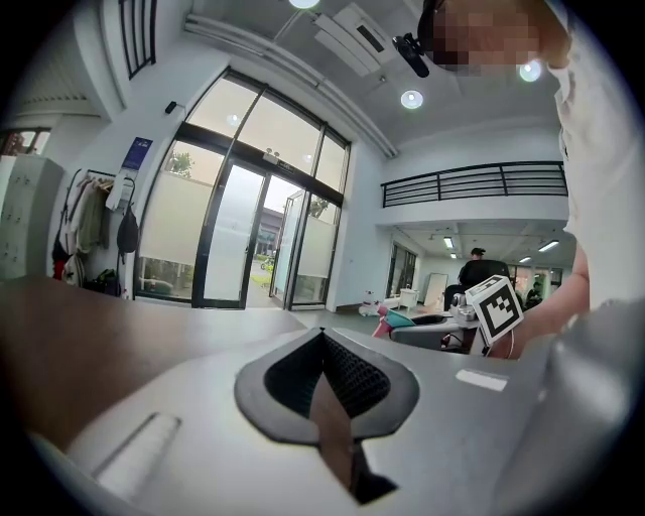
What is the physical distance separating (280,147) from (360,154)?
206.3cm

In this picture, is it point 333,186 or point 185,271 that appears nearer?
point 185,271

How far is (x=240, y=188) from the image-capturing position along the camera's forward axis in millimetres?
2116

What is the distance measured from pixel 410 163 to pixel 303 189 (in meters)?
3.073

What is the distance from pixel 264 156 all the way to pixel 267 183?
1.539ft

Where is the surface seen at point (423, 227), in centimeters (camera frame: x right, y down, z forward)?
(292.9, -81.8, 389.5)

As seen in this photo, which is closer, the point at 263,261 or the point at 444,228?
the point at 263,261

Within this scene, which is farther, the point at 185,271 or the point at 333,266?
the point at 333,266

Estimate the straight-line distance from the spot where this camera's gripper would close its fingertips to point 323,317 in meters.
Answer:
2.827

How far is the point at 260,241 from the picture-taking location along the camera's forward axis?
2.703 meters

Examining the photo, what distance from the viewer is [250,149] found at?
80.83 inches

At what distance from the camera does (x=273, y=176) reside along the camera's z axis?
2452 millimetres

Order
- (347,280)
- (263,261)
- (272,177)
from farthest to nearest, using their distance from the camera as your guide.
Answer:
(347,280)
(263,261)
(272,177)

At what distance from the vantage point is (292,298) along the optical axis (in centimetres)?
272.3

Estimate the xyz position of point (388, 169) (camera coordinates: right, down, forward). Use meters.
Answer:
(1.962, -2.537, 3.960)

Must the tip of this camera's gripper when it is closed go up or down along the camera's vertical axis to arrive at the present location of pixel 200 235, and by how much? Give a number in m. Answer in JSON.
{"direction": "up", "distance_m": 0.340}

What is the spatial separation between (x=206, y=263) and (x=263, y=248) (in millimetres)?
1091

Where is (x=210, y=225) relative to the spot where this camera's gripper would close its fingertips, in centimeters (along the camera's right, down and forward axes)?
(-160.2, -48.7, 176.9)

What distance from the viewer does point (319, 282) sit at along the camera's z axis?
3276 mm

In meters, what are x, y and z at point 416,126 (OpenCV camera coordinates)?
(2.519, -3.443, 2.946)

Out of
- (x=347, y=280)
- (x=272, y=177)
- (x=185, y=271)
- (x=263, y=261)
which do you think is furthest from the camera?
(x=347, y=280)

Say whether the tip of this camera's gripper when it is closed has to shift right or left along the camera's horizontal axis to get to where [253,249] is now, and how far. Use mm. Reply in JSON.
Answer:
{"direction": "left", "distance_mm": 1098}

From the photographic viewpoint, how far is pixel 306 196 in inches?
110.83

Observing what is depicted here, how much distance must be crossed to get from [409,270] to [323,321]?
5174 millimetres

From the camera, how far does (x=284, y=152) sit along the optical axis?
8.172 feet

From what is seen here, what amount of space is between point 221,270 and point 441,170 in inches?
194.67

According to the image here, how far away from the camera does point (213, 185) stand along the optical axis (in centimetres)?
185.3
